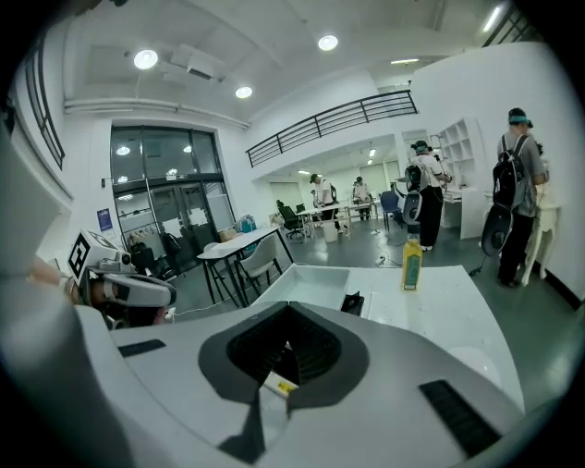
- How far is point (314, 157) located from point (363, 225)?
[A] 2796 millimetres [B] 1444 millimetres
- [A]
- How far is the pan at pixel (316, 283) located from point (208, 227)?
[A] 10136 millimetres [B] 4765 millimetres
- [B]
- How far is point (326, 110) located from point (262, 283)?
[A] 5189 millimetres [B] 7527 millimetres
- [A]
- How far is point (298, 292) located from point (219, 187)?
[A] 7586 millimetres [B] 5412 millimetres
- [B]
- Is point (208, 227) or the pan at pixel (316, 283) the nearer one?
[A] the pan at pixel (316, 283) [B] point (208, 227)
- [A]
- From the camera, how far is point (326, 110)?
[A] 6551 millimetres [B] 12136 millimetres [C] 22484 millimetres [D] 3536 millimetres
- [D]
